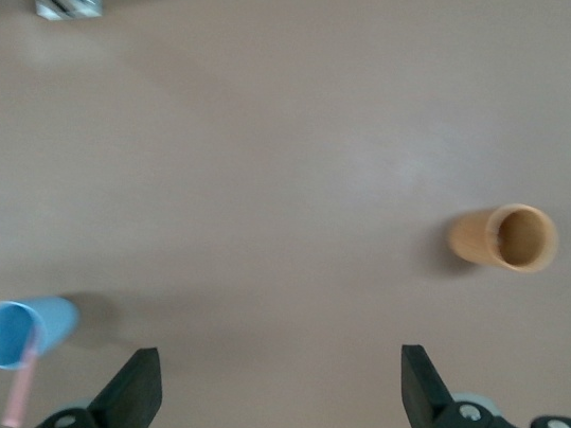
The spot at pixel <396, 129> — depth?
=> 0.609 meters
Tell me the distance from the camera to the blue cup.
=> 0.560 meters
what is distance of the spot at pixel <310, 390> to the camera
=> 0.607 meters
